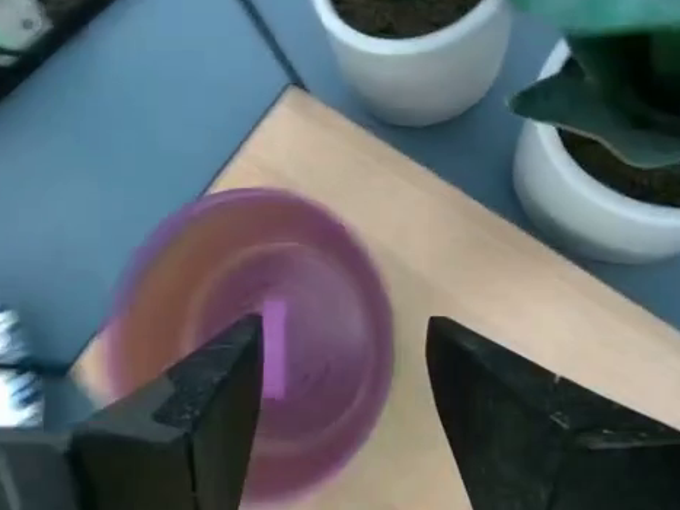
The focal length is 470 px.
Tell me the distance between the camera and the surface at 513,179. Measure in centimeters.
around 27.6 centimeters
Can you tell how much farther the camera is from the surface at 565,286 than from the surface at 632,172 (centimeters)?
around 3.1 centimeters
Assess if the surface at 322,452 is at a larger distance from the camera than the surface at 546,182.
no
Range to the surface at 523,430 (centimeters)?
around 6.9 centimeters
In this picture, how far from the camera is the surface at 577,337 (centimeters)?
around 22.5 centimeters
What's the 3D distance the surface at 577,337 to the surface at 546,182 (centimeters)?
around 7.3 centimeters
